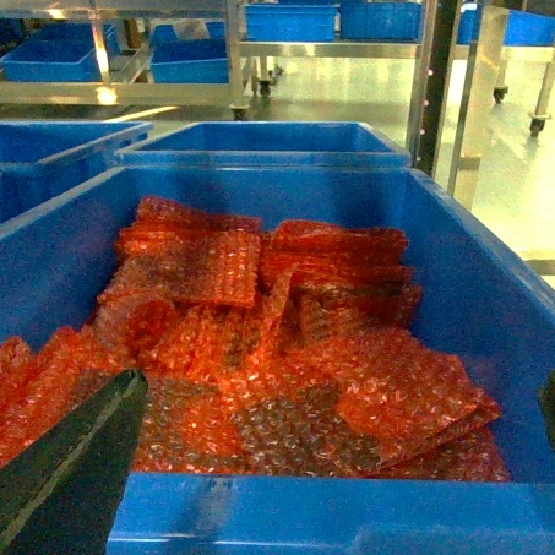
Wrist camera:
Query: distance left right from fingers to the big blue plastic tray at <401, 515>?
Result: 1.9 centimetres right.
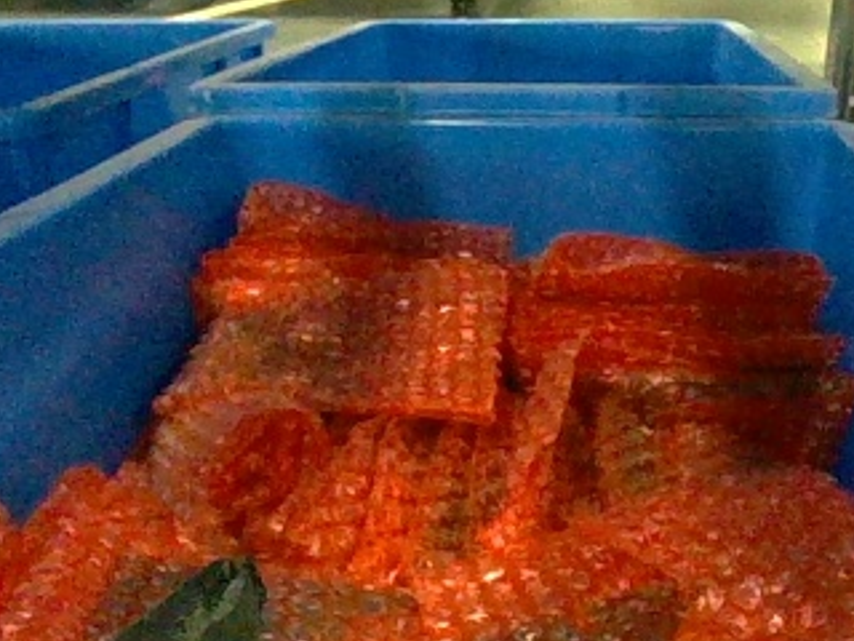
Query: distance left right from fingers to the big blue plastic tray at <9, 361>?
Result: 20.7 centimetres left.
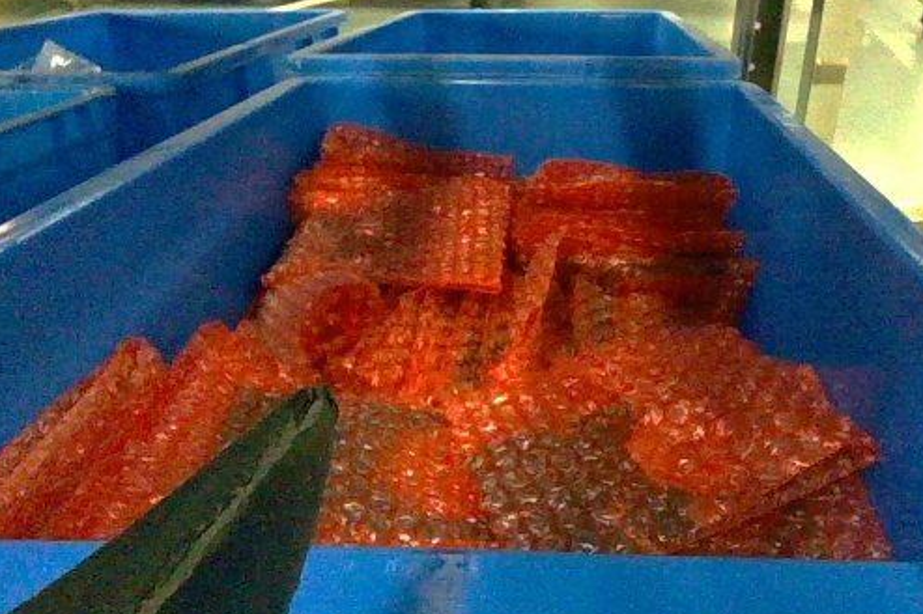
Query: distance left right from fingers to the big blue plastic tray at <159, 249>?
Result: 20.6 centimetres left.
